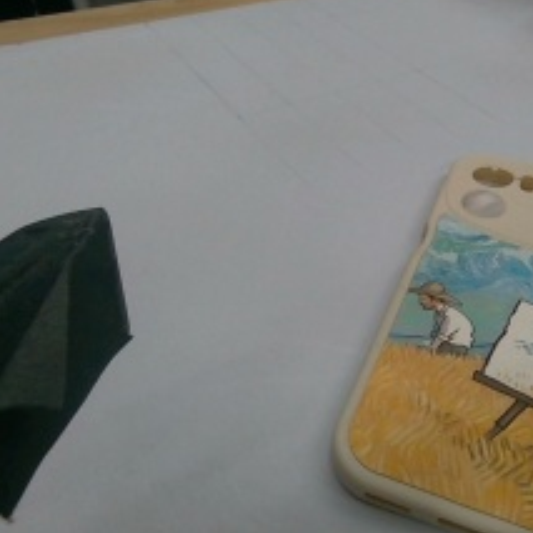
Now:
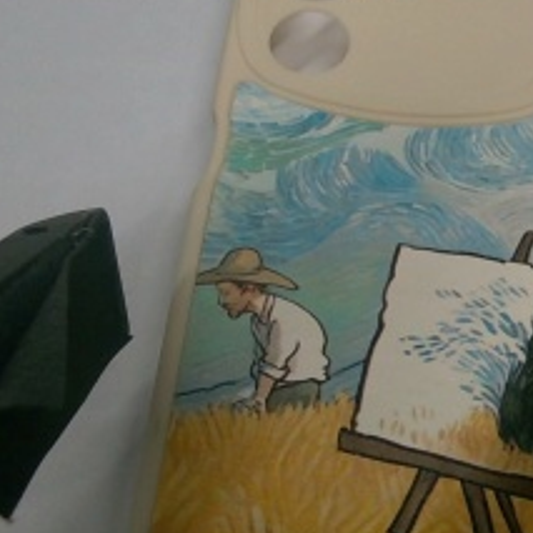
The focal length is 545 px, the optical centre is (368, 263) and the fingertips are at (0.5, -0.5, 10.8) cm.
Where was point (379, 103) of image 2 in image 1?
[518, 237]
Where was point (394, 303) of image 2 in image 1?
[514, 324]
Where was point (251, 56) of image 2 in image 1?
[451, 204]
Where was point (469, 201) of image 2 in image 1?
out of view
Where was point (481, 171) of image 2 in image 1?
out of view
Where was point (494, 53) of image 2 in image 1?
out of view
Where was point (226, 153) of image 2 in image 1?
[432, 242]
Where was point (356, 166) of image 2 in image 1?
[502, 261]
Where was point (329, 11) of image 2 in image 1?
[496, 193]
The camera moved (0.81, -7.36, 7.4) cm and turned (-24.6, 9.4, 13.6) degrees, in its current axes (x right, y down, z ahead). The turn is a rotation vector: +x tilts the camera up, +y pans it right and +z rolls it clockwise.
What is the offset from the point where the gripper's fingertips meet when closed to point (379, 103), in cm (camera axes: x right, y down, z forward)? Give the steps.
Match in image 1: (518, 237)
Lens distortion: small
Without the rotation = (518, 237) rotated by (24.6, -9.4, -13.6) degrees = (397, -41)
Parallax in y = -41 - 103 = -144 px
Pixels from centre = -41 - 263 = -304 px
Depth = (focal length · move down - pixels from centre · move ahead) / parallax = (545 · (-7.36) - (-304) · 7.4) / (-144) = (-4011.2 - (-2249.6)) / (-144) = -1761.6 / (-144) = 12.2 cm
Right of the camera = (x - centre x) · depth / focal length = (379 - 368) · 12.2 / 545 = 0.2 cm
Down from the camera = (y - centre y) · depth / focal length = (103 - 263) · 12.2 / 545 = -3.6 cm
From the fingertips = (right, down, depth) - fingertips = (0.2, -3.6, 12.2) - (0.5, -0.5, 10.8) = (-0.3, -3.1, 1.4) cm
If I closed now, would that point be between the fingertips? no
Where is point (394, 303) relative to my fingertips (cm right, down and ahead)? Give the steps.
Match in image 1: (514, 324)
Lens distortion: small
Without the rotation = (514, 324) rotated by (24.6, -9.4, -13.6) degrees = (408, 60)
Parallax in y = 60 - 303 = -243 px
Pixels from centre = 60 - 263 = -203 px
Depth = (focal length · move down - pixels from centre · move ahead) / parallax = (545 · (-7.36) - (-203) · 7.4) / (-243) = (-4011.2 - (-1502.2)) / (-243) = -2509 / (-243) = 10.3 cm
Right of the camera = (x - centre x) · depth / focal length = (394 - 368) · 10.3 / 545 = 0.5 cm
Down from the camera = (y - centre y) · depth / focal length = (303 - 263) · 10.3 / 545 = 0.8 cm
From the fingertips = (right, down, depth) - fingertips = (0.5, 0.8, 10.3) - (0.5, -0.5, 10.8) = (0.0, 1.3, -0.5) cm
If I closed now, would that point be between the fingertips? maybe
